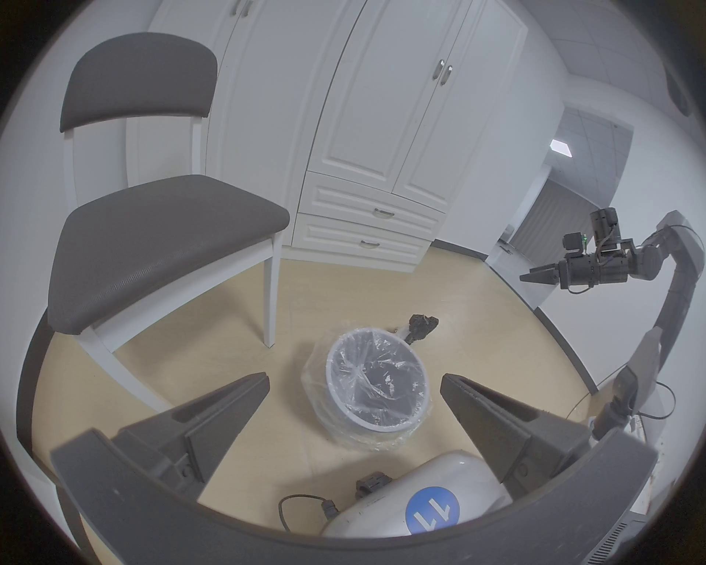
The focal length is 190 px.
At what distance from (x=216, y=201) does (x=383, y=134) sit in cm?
69.1

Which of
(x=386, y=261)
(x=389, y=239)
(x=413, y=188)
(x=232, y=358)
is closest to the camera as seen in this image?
(x=232, y=358)

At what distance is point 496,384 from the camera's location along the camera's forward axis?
0.706m

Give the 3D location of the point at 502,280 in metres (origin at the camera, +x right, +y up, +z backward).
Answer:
(1.803, 0.031, -1.918)

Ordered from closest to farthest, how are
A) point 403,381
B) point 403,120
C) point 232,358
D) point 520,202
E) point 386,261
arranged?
1. point 403,381
2. point 232,358
3. point 403,120
4. point 386,261
5. point 520,202

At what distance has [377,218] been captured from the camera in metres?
0.900

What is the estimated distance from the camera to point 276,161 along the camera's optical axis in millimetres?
622

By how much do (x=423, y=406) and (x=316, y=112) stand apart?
0.925 meters

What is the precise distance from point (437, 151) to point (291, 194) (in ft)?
2.277

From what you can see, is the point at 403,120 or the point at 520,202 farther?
the point at 520,202

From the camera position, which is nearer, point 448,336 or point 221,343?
point 221,343

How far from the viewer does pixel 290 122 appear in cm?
54.0

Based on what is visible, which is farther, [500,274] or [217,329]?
[500,274]

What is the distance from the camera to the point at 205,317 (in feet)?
1.811

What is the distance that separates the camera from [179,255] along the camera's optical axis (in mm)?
166

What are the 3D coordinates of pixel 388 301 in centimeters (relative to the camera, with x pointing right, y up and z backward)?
(18.4, -9.0, -94.2)

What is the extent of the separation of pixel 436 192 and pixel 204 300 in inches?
45.56

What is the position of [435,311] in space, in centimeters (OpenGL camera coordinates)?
(46.8, -15.8, -100.5)

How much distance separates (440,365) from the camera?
2.356 ft

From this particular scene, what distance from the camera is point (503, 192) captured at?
1.586 meters

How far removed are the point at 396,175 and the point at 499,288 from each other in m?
1.684

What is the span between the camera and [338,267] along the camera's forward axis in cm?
104.0

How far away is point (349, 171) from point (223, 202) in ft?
1.927
